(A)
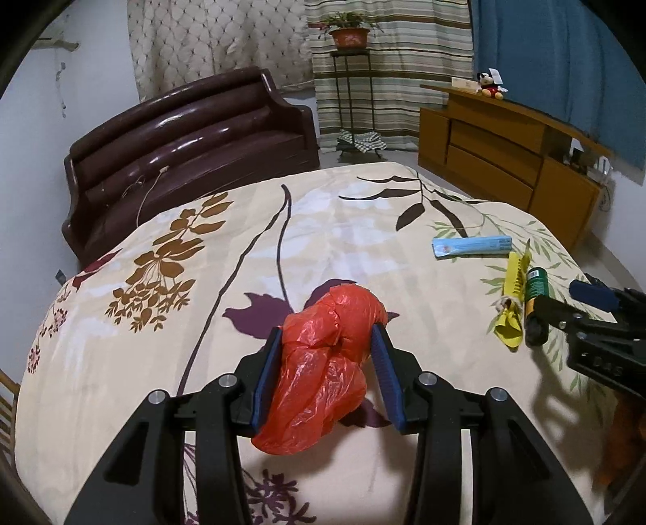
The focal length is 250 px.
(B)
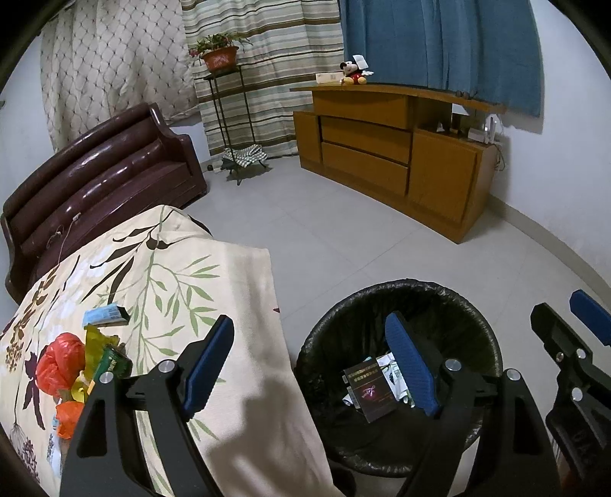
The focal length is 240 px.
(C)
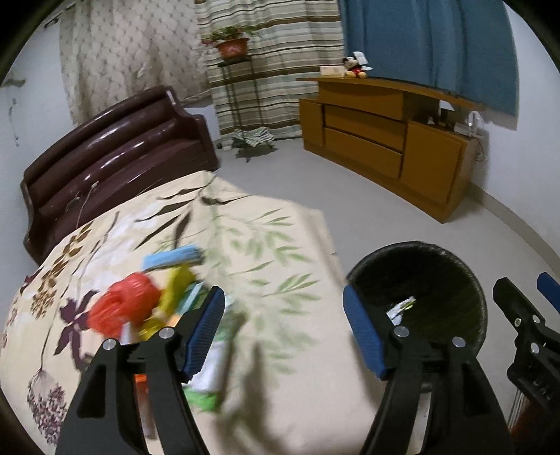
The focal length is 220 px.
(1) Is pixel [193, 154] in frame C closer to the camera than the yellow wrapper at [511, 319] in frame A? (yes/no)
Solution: no
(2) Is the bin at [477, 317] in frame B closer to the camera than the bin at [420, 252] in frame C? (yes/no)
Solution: yes
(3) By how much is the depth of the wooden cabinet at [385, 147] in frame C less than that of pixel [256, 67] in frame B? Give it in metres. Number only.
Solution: 0.389
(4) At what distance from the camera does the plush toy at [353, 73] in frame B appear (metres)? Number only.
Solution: 1.082
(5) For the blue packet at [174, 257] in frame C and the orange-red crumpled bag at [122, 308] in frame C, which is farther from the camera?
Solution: blue packet
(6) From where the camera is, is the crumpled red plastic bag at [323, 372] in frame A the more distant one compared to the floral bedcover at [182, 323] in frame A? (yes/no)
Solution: no
